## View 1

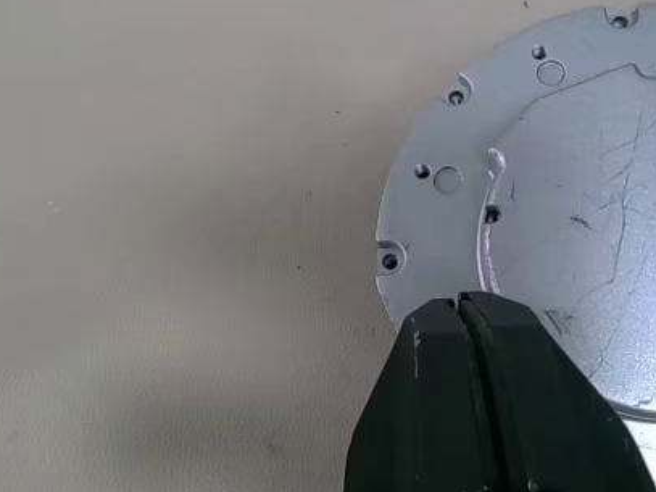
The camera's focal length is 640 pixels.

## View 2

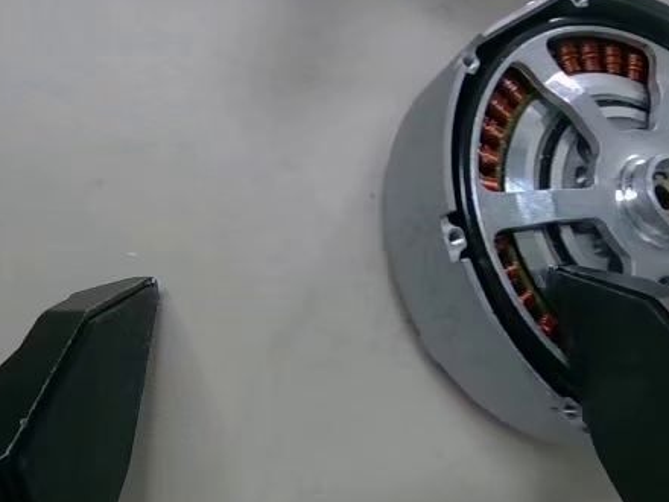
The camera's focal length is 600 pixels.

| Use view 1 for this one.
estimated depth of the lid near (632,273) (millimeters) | 109 |
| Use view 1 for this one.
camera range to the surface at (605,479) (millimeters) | 58 |
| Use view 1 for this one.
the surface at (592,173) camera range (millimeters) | 116 |
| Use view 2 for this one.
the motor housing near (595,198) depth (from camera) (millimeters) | 112 |
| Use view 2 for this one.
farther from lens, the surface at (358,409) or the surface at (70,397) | surface at (358,409) |
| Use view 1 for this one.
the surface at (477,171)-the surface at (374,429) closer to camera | surface at (374,429) |
